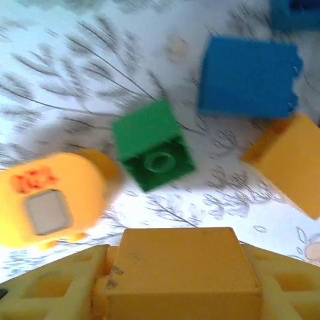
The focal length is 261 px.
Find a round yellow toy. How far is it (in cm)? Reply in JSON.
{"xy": [40, 200], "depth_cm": 11.8}
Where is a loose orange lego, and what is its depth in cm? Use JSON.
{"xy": [302, 164], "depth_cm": 11.5}
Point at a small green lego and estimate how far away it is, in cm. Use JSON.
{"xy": [153, 145], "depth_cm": 11.5}
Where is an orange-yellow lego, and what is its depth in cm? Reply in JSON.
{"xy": [181, 266], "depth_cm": 7.1}
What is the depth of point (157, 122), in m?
0.12
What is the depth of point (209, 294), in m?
0.06
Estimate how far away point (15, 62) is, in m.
0.14
